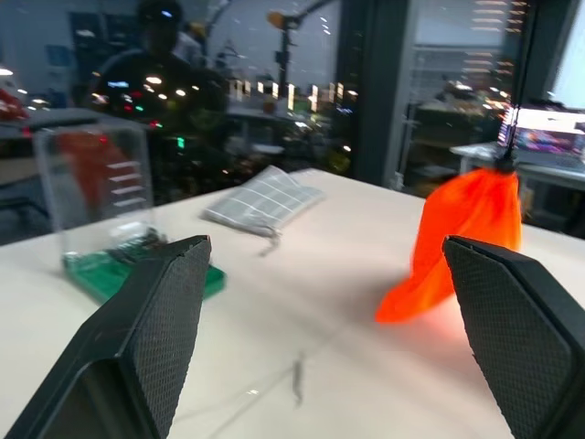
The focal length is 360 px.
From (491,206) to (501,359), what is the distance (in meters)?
0.253

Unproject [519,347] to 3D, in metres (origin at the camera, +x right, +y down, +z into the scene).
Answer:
(0.045, 0.025, 0.069)

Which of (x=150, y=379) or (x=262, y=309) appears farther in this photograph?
(x=262, y=309)

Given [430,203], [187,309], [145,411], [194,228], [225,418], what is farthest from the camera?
[194,228]

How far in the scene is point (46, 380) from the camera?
0.055 metres

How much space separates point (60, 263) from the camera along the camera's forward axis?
0.430 metres

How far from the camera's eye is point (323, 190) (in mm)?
748

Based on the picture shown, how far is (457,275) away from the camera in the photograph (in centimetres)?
9.5

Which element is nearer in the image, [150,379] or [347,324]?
[150,379]

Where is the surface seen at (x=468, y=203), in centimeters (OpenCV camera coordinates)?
(15.1, -1.5, 30.6)

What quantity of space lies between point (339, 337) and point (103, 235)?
0.283 m

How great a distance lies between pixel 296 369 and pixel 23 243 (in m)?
0.413

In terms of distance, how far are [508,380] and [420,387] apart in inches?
8.99

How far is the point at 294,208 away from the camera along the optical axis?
604mm

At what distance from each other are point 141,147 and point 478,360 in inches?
16.38

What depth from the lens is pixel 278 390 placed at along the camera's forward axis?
0.883 ft

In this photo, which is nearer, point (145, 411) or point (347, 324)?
point (145, 411)

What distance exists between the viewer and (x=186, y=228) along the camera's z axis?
550mm

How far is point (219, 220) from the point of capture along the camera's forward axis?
0.557m

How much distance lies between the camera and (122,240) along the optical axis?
0.423 m

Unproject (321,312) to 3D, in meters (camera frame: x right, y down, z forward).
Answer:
(0.030, 0.091, 0.361)

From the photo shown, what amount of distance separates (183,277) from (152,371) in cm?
2.3

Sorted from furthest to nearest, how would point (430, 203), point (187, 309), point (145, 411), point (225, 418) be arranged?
1. point (430, 203)
2. point (225, 418)
3. point (187, 309)
4. point (145, 411)
